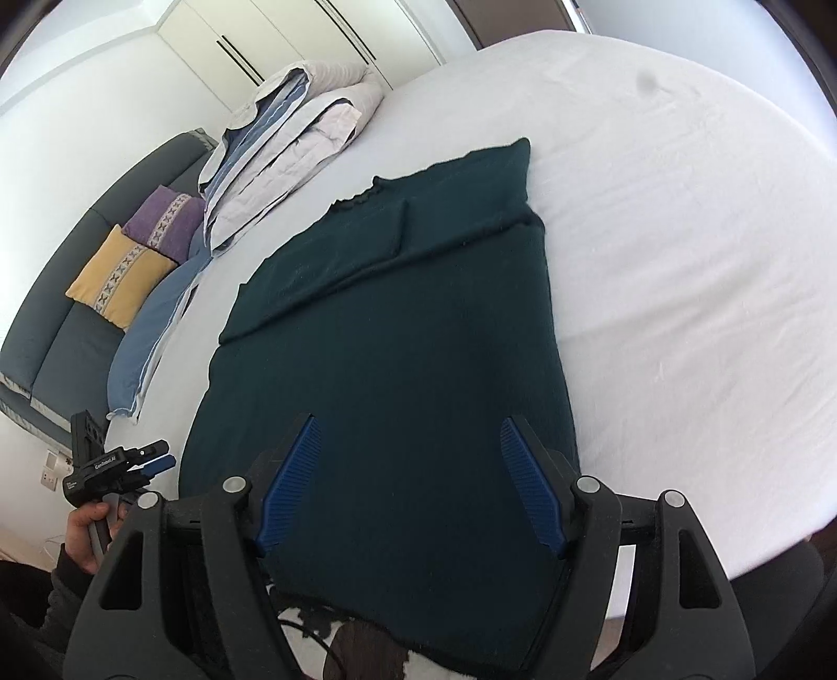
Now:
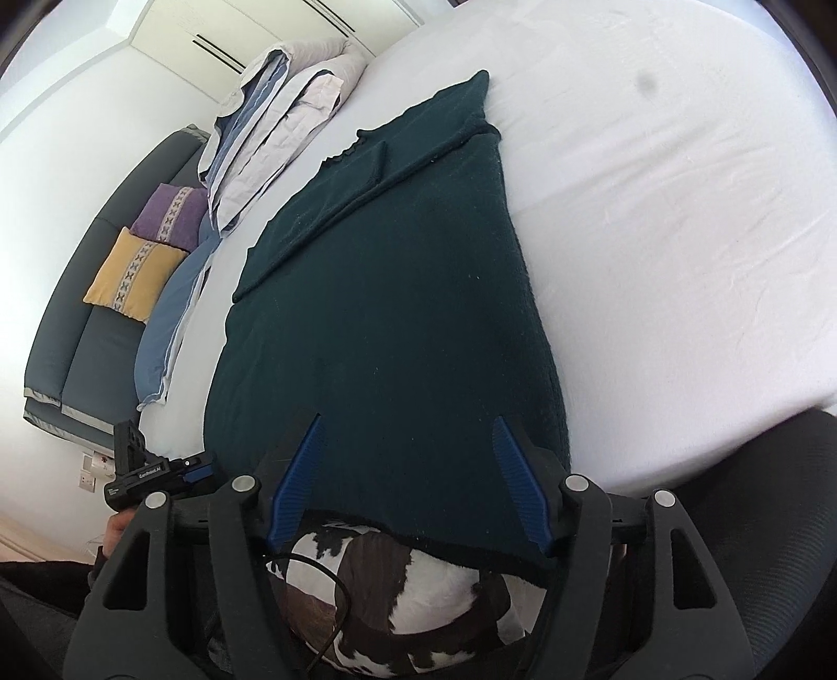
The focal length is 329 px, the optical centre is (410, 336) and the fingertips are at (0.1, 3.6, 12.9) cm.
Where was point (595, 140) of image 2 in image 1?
[652, 261]
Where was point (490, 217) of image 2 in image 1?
[532, 337]
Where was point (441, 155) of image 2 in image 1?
[475, 239]
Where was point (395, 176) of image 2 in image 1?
[419, 252]
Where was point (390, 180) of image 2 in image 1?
[413, 255]
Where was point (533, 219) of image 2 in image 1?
[580, 355]
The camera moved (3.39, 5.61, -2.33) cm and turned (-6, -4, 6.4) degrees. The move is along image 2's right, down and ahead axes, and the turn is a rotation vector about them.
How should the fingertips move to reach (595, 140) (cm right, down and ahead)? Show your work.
Match in image 1: (652, 261)
Lens distortion: too large to triangulate
Depth ≈ 17.6 cm
Right of the camera ≈ 13.2 cm
Down from the camera ≈ -14.0 cm
From the fingertips = (right, down, depth) - fingertips = (13.2, -14.0, 17.6) - (0.1, 3.6, 12.9) = (13.1, -17.6, 4.7) cm
Between the fingers? no
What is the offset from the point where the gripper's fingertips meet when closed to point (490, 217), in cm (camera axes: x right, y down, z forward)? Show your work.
Match in image 1: (532, 337)
Lens distortion: too large to triangulate
Depth ≈ 20.6 cm
Right of the camera ≈ 5.4 cm
Down from the camera ≈ -8.0 cm
From the fingertips = (right, down, depth) - fingertips = (5.4, -8.0, 20.6) - (0.1, 3.6, 12.9) = (5.3, -11.6, 7.7) cm
Between the fingers? no
